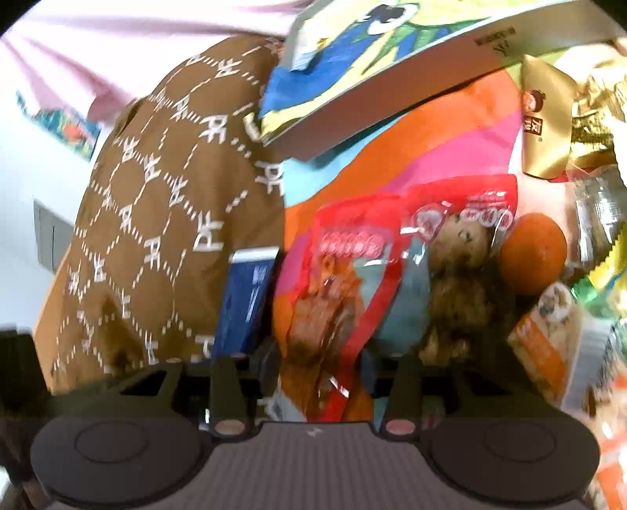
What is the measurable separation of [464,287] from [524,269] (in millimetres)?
28

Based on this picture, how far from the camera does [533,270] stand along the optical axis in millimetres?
92

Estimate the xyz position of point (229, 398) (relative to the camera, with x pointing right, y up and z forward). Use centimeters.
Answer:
(-2.2, -3.2, 6.7)

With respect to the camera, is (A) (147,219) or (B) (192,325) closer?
(B) (192,325)

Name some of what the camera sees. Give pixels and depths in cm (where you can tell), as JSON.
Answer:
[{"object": "red snack packet", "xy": [341, 283], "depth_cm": 16.8}, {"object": "colourful cloth", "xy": [412, 144], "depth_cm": 15.0}, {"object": "framed drawing", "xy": [392, 59]}]

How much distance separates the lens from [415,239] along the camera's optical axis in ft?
0.452

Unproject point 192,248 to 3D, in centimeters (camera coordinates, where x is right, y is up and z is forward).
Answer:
(-9.9, 1.9, 21.9)

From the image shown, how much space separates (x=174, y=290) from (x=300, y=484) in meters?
0.221

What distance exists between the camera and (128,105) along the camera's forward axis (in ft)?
1.521

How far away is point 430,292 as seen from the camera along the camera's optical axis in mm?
129

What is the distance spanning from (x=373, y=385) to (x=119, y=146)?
417 millimetres

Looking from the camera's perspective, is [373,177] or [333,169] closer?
[373,177]

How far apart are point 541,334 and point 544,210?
6.1 cm

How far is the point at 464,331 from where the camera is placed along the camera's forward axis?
0.365 feet

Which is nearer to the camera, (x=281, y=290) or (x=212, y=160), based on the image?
(x=281, y=290)

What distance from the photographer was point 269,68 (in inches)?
10.61

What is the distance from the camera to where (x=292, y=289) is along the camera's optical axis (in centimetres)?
19.7

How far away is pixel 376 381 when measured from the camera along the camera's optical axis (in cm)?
9.0
